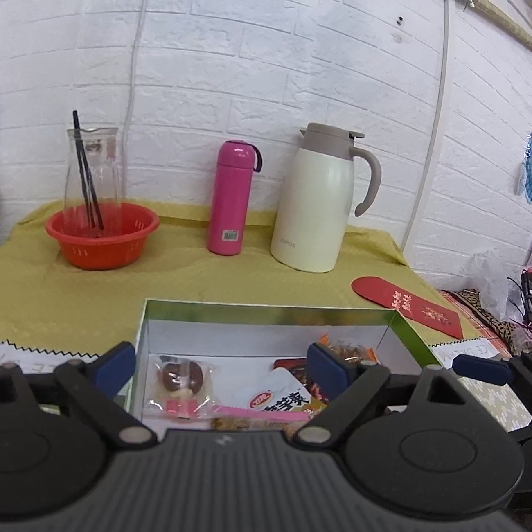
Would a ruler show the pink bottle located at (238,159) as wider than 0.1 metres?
Nope.
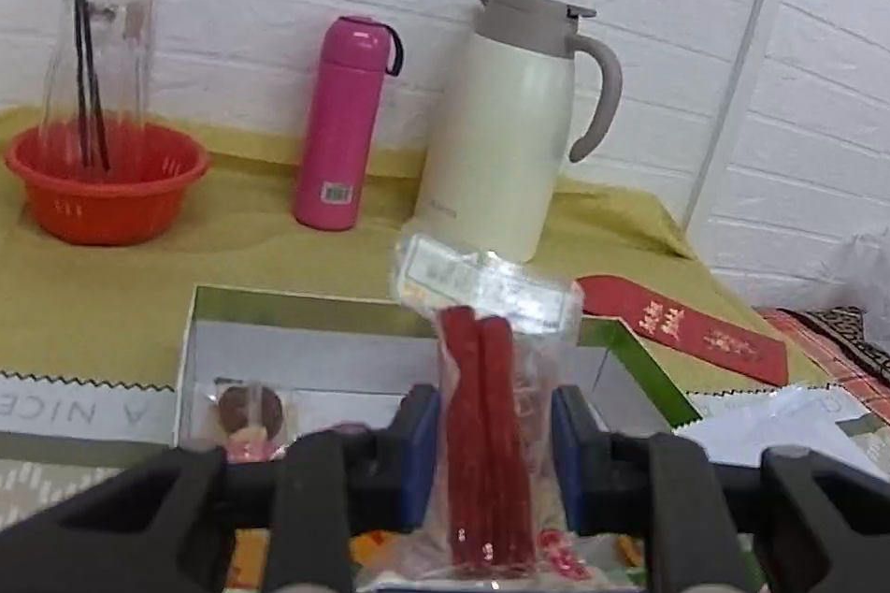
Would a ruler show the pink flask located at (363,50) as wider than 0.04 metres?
Yep.
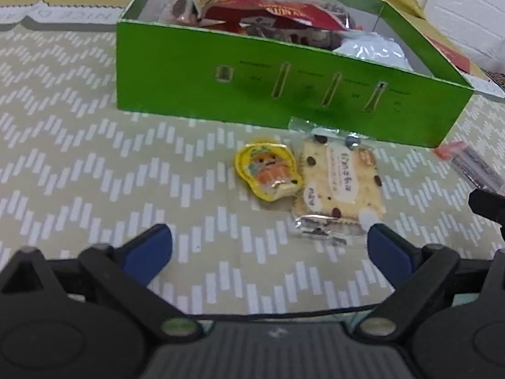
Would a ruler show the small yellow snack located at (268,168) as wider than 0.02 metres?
Yep.
